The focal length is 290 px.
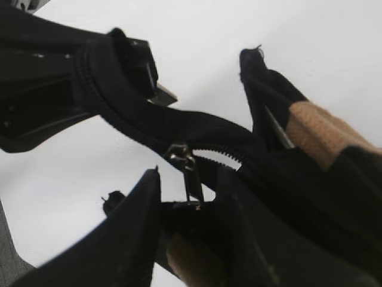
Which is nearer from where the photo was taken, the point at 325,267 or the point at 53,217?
the point at 325,267

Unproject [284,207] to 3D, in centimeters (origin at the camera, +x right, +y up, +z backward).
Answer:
(3.5, -2.8, -11.0)

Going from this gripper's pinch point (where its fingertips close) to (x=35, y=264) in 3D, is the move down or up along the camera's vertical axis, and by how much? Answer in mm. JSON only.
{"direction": "down", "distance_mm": 128}

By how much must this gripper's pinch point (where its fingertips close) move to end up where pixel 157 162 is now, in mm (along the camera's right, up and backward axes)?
(-40, -10, -222)

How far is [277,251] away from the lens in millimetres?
67

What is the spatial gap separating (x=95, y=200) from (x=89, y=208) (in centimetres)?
1.1

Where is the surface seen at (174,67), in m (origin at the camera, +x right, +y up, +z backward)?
(-0.024, 0.087, -0.390)

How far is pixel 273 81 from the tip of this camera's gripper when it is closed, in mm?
68

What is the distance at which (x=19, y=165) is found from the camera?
0.412 m

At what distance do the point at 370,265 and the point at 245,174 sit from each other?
49 mm

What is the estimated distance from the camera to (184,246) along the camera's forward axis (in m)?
0.112

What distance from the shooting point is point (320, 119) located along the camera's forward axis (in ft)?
0.382

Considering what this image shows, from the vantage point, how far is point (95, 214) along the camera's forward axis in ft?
1.127

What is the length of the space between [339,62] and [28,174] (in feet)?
1.351

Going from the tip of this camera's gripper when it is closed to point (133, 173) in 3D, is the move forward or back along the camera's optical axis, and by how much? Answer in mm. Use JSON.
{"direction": "forward", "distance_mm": 227}

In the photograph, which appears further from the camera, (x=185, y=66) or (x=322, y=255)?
(x=185, y=66)

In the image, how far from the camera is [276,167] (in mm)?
113

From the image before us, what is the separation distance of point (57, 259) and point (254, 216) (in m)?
0.051

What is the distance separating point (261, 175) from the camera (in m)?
0.114

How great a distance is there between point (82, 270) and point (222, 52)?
347mm

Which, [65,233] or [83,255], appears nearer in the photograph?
[83,255]

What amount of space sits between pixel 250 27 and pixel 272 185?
0.309 meters

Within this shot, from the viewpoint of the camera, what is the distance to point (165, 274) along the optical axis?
291 mm

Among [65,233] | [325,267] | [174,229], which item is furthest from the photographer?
[65,233]

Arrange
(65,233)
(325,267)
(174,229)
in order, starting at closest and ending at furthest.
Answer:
(325,267)
(174,229)
(65,233)

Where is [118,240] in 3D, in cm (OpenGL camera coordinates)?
(-1.8, -2.6, -7.1)

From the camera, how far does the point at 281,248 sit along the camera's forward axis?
0.069 metres
